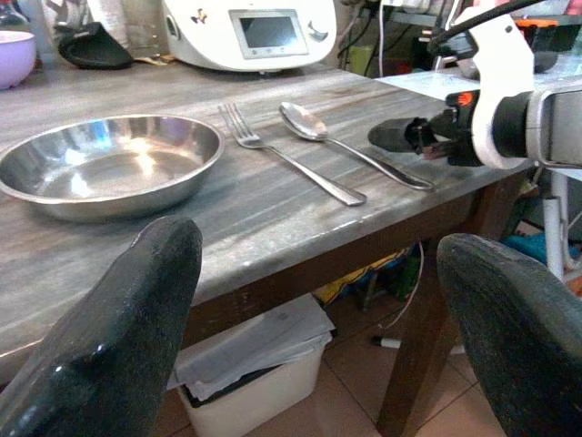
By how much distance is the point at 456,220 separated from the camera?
0.37 m

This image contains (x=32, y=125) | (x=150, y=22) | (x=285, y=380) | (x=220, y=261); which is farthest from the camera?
(x=285, y=380)

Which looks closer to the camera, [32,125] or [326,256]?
[326,256]

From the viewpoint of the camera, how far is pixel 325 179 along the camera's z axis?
307 mm

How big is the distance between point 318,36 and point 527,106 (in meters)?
0.48

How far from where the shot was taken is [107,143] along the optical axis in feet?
1.03

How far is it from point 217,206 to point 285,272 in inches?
2.82

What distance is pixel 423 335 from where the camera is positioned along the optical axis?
598 millimetres

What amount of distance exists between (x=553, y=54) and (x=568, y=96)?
0.61 meters

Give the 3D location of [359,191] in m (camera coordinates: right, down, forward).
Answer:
(0.052, -0.020, 0.295)

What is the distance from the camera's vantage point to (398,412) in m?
0.74

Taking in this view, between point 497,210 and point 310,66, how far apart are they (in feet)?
1.42

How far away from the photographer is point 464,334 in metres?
0.09

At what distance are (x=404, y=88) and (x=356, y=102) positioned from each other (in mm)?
137

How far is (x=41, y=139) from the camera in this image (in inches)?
11.15

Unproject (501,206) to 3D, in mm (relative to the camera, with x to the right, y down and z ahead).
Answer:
(243, -12, 429)

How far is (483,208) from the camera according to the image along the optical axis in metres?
0.42

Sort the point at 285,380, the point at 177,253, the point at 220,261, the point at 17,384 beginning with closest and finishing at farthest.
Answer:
1. the point at 17,384
2. the point at 177,253
3. the point at 220,261
4. the point at 285,380

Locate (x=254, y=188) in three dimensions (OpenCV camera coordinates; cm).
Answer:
(-3.3, -2.3, 29.5)

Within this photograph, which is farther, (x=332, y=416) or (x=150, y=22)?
(x=332, y=416)

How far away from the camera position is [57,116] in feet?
1.41

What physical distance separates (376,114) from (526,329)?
0.43 metres

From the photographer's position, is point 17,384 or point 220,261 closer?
point 17,384
